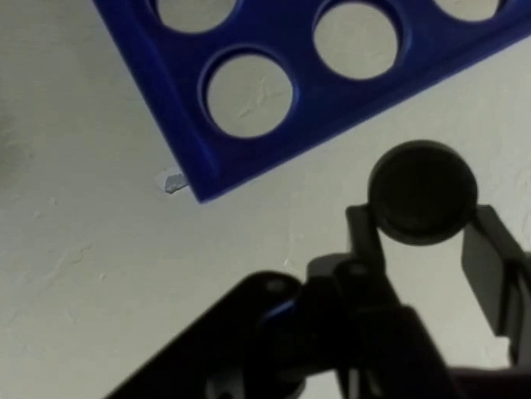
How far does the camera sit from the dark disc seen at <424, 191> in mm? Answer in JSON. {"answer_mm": 169}
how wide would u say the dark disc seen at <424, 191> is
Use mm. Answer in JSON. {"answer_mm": 32}
